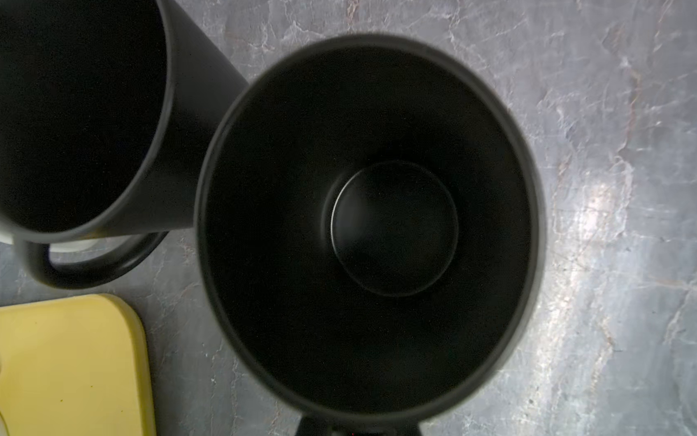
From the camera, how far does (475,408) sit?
14.8 cm

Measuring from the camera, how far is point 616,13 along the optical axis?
140mm

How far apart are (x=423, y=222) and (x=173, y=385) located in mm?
200

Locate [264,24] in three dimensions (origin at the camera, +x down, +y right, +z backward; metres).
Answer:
(-0.122, -0.056, -0.190)

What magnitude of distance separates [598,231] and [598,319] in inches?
1.69

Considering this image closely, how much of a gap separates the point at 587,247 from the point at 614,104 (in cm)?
7.2

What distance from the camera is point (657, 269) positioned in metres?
0.131

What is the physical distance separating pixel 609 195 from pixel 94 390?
35.2 centimetres

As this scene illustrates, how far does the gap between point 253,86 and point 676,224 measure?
200 mm

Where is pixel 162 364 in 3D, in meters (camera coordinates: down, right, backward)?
(0.096, -0.129, -0.198)

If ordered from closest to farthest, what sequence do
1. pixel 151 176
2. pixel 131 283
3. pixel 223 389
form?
pixel 151 176
pixel 223 389
pixel 131 283

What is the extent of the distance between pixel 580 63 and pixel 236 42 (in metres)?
0.211

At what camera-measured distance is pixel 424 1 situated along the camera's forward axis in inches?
6.49

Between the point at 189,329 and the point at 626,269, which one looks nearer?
the point at 626,269

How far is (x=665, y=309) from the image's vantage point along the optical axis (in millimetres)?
129

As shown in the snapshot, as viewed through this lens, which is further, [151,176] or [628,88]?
[628,88]

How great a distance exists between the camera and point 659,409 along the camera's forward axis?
0.420ft

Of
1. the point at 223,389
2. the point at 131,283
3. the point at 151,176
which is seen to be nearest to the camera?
the point at 151,176

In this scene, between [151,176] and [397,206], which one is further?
[397,206]

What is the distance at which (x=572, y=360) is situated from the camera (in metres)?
0.138

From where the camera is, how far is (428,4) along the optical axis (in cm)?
16.4

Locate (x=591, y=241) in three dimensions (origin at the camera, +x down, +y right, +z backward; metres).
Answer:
(0.012, 0.128, -0.138)

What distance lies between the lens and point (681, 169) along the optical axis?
5.10 inches
